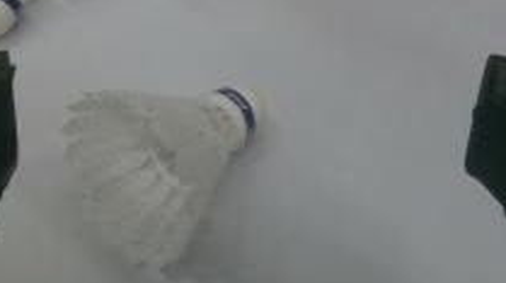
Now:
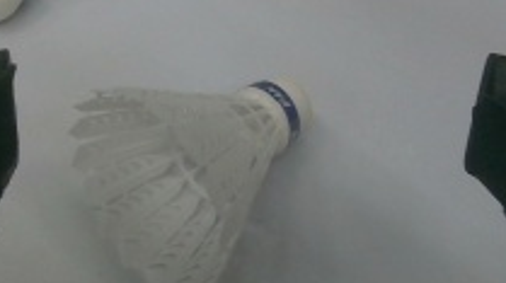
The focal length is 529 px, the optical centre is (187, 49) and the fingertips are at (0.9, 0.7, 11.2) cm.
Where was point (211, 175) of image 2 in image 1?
[180, 162]
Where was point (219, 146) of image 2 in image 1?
[187, 139]
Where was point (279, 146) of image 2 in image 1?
[237, 142]
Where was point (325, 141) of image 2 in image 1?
[278, 140]
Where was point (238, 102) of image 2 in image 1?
[204, 104]
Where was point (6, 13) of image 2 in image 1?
[1, 30]
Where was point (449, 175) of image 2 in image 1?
[399, 171]
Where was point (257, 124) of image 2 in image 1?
[219, 123]
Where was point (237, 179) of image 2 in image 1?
[202, 167]
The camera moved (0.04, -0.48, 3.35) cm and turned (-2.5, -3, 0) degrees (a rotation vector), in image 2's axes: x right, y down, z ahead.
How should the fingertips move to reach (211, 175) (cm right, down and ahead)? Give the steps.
In image 1: (180, 162)
Lens distortion: small
Corrected for the turn = (180, 162) rotated by (2.5, 3, 0) degrees = (208, 138)
Parallax in y = 138 − 175 = -37 px
Pixels from centre = 138 − 49 = 89 px
Depth = (focal length × move down − pixels from centre × move ahead) / parallax = (529 × (-0.48) − 89 × 3.35) / (-37) = (-253.92 − 298.15) / (-37) = -552.07 / (-37) = 14.9 cm
Right of the camera = (x − centre x) × depth / focal length = (211 − 187) × 14.9 / 529 = 0.7 cm
Down from the camera = (y − centre y) × depth / focal length = (175 − 49) × 14.9 / 529 = 3.5 cm
From the fingertips = (right, down, depth) − fingertips = (0.7, 3.5, 14.9) − (0.9, 0.7, 11.2) = (-0.2, 2.8, 3.7) cm
Between the fingers? no
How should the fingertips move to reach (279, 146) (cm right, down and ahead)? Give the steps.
In image 1: (237, 142)
Lens distortion: small
Corrected for the turn = (237, 142) rotated by (2.5, 3, 0) degrees = (265, 119)
Parallax in y = 119 − 146 = -27 px
Pixels from centre = 119 − 49 = 70 px
Depth = (focal length × move down − pixels from centre × move ahead) / parallax = (529 × (-0.48) − 70 × 3.35) / (-27) = (-253.92 − 234.5) / (-27) = -488.42 / (-27) = 18.1 cm
Right of the camera = (x − centre x) × depth / focal length = (279 − 187) × 18.1 / 529 = 3.1 cm
Down from the camera = (y − centre y) × depth / focal length = (146 − 49) × 18.1 / 529 = 3.3 cm
From the fingertips = (right, down, depth) − fingertips = (3.1, 3.3, 18.1) − (0.9, 0.7, 11.2) = (2.2, 2.6, 6.9) cm
Between the fingers? no
